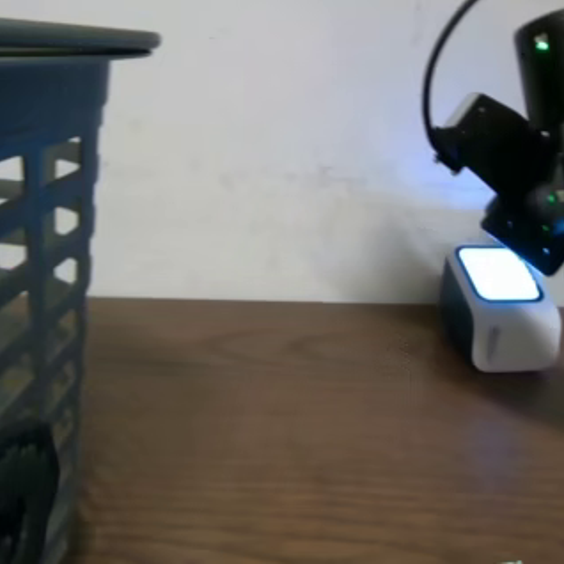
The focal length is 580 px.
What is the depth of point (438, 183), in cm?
63.1
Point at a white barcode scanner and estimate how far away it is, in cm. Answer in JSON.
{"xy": [497, 307], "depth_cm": 52.7}
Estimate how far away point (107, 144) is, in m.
0.581
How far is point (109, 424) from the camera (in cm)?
42.8
